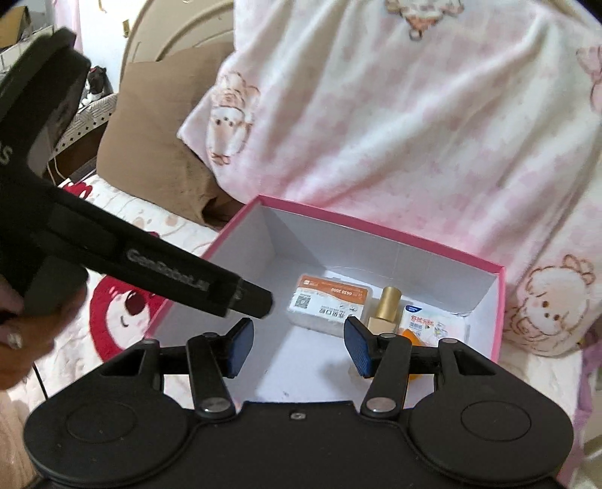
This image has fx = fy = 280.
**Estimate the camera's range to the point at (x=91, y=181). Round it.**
approx. 66 centimeters

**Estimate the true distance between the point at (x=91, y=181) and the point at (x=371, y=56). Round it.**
approx. 83 centimeters

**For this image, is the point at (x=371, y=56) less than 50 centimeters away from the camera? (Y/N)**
Y

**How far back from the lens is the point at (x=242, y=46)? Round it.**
approx. 29 centimeters

